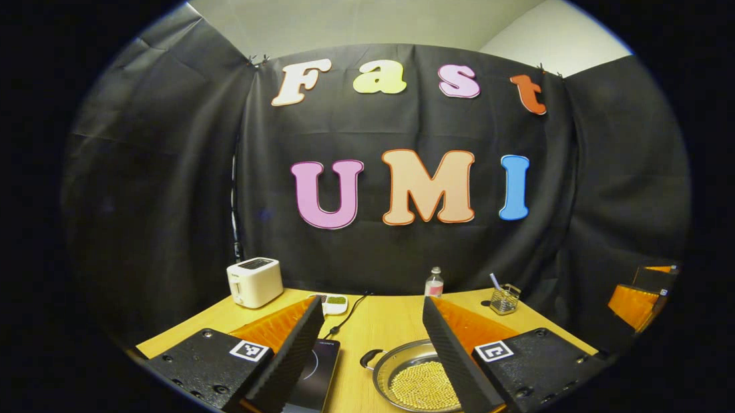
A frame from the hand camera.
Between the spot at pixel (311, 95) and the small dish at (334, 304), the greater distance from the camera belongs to the spot at pixel (311, 95).
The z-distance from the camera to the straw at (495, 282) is 0.577 m.
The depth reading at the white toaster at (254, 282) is 0.601 m.
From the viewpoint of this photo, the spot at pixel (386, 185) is 0.761 m away.
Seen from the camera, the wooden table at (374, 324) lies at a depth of 0.559 m.
